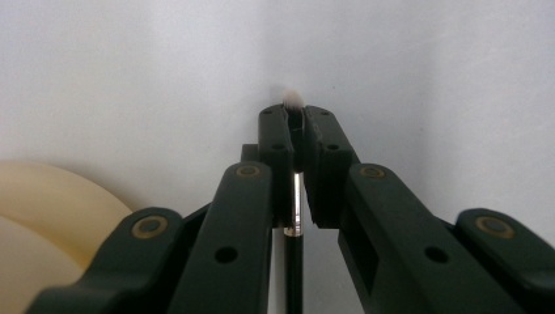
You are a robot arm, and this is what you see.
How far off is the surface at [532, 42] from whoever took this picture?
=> The camera is 10.3 centimeters from the surface at [532, 42].
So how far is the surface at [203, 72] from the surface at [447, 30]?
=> 8.8 centimeters
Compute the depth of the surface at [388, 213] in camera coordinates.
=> 6.2 centimeters from the camera.
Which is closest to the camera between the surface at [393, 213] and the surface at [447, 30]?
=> The surface at [393, 213], by the look of it.
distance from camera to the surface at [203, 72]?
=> About 10.1 centimeters from the camera.
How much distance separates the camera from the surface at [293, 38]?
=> About 10.0 centimeters from the camera.
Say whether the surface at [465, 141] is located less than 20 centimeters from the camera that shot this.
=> Yes
